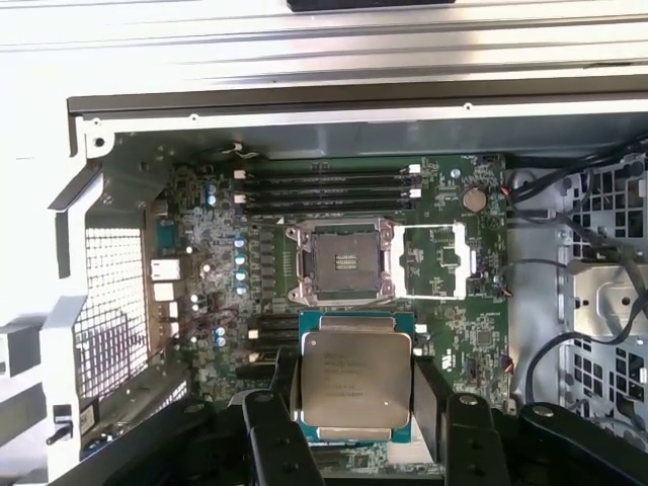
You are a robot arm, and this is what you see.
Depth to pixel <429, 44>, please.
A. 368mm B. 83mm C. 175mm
A.
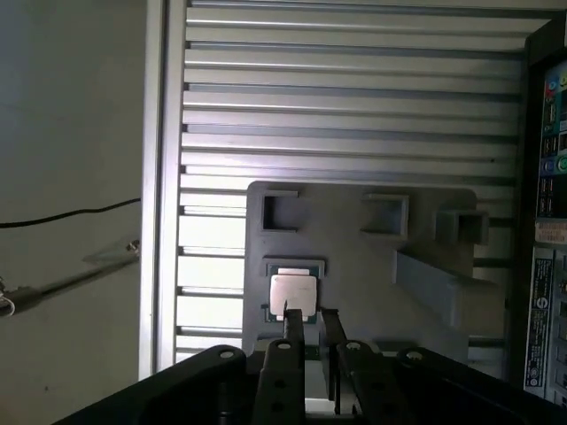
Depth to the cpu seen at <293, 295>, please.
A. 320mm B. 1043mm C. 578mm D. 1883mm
A.
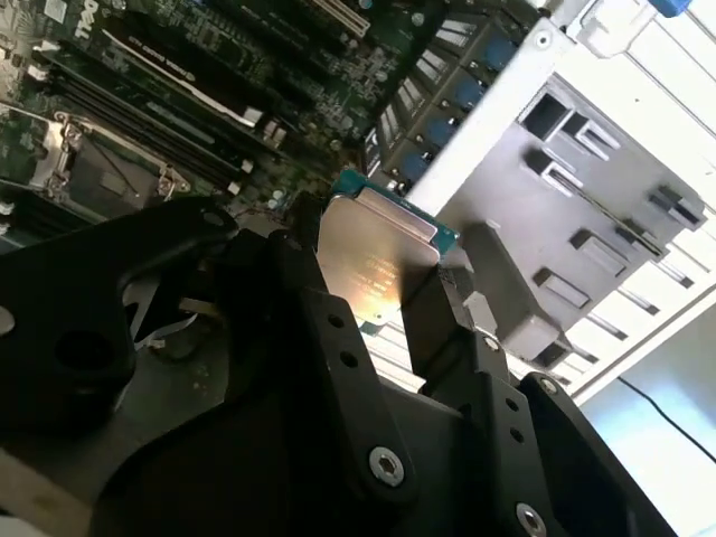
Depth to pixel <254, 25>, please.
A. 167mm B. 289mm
B.
